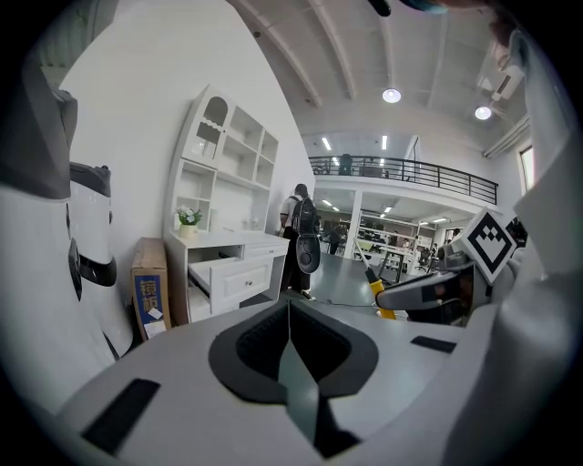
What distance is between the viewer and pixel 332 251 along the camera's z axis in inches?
189.50

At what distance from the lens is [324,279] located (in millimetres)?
2507

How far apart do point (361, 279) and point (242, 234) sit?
2766 millimetres

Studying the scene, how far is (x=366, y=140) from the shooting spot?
3.86m

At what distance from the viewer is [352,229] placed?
173.54 inches

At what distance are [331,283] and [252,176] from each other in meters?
2.18

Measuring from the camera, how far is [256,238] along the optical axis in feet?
3.79

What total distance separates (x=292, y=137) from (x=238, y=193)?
1512mm

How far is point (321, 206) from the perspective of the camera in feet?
17.36

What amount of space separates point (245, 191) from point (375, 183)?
4.46 metres

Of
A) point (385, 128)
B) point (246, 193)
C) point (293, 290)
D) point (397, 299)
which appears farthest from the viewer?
point (385, 128)

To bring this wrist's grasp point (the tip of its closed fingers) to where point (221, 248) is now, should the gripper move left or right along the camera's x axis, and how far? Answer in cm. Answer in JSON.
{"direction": "left", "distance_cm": 55.3}

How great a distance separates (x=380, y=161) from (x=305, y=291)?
195.53 inches

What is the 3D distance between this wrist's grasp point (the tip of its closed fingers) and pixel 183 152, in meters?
1.09

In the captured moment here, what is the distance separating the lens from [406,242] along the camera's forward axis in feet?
13.39

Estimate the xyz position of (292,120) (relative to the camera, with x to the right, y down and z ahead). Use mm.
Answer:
(64, -1965, 1980)

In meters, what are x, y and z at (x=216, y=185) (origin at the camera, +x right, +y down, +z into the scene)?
(-0.713, -0.480, 1.216)

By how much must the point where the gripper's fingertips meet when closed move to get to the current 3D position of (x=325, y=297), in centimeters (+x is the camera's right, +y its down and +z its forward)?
(52.2, 86.8, 175.3)

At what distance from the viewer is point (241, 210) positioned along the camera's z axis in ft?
5.11

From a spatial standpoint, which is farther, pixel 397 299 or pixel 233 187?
pixel 233 187

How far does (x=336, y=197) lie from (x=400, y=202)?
249.6 cm

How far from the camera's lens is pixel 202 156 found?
82.1 cm

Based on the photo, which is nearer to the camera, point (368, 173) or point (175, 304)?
point (175, 304)

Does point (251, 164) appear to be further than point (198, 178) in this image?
Yes

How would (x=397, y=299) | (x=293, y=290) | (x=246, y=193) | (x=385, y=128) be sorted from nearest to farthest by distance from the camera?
(x=397, y=299), (x=246, y=193), (x=293, y=290), (x=385, y=128)

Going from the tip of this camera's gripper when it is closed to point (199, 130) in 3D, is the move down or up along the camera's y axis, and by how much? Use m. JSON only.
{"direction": "up", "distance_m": 0.791}

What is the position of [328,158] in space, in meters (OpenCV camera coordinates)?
(1.491, -2.871, 4.750)
